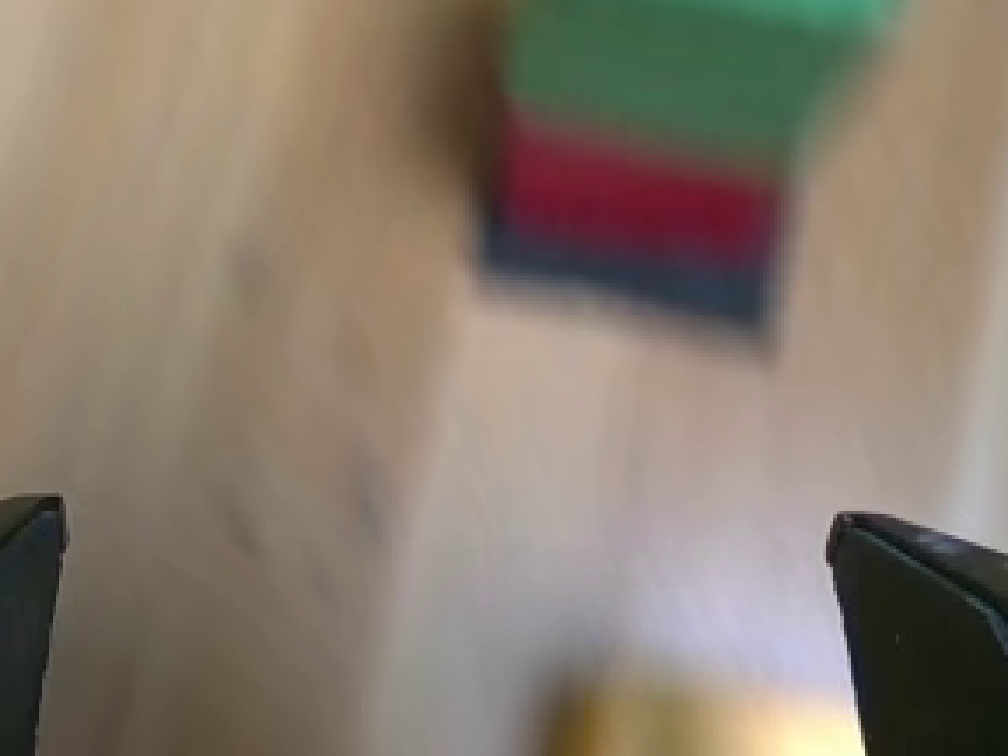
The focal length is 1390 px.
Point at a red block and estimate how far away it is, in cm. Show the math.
Pixel: (575, 187)
Edge pixels: (504, 171), (776, 238)
Apparent span = √((776 - 504)² + (238 - 171)²) = 280 px
True span ≈ 4.5 cm
Distance = focal length × true span / apparent span = 1390 × 4.5 / 280 = 22.3 cm
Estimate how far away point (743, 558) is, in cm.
20.8
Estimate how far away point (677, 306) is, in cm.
21.6
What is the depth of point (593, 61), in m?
0.176
